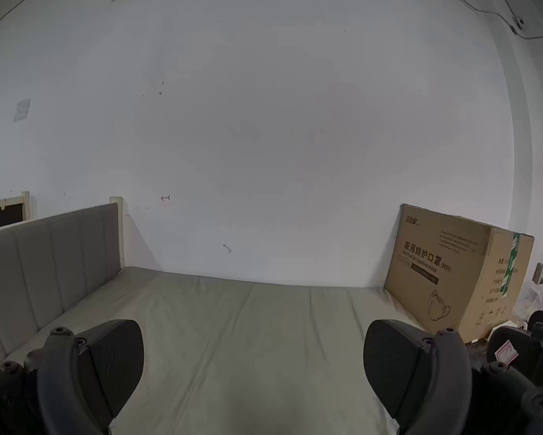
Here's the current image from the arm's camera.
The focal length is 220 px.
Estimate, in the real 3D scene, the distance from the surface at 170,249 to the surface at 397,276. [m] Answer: Around 1.225 m.
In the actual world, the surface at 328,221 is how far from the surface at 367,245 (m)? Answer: Around 0.270 m.
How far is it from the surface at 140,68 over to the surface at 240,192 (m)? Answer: Around 0.890 m.
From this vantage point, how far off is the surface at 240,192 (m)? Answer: Around 1.046 m.
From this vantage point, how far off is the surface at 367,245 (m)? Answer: Around 1.141 m.
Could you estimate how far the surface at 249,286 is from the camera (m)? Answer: Around 1.048 m.
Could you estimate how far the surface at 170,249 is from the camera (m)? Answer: Around 1.058 m.
